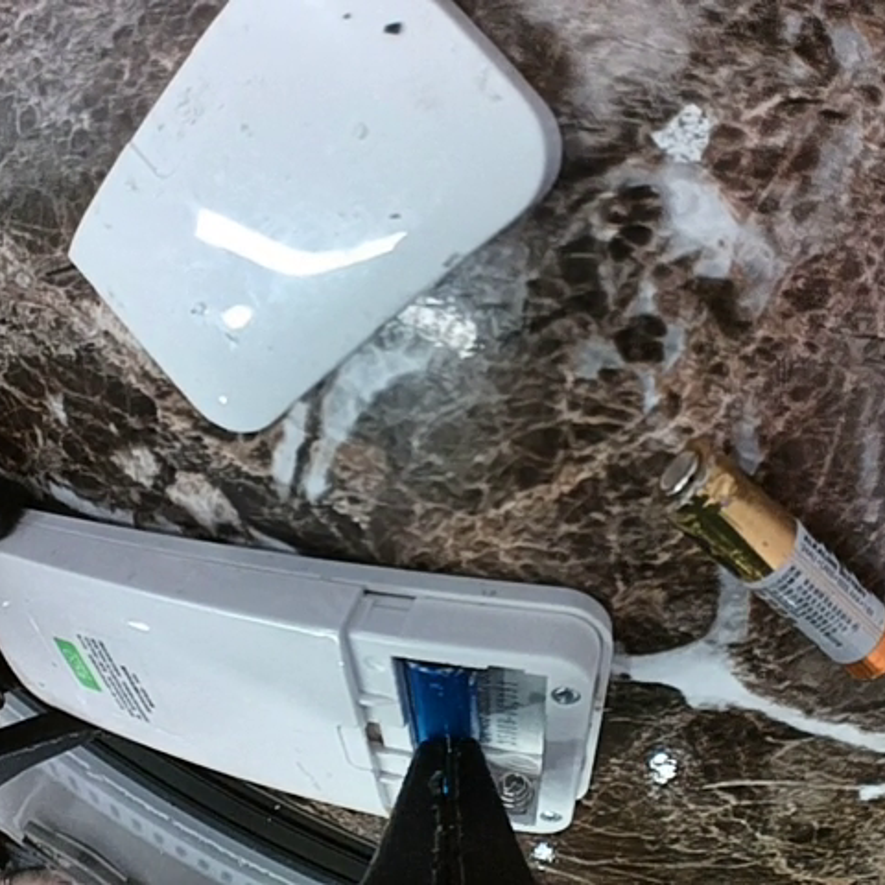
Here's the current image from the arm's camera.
If the end effector should aim straight at the battery seen at (718, 506), what in-plane move is needed in centimeters? 2.9 to the right, 5.4 up
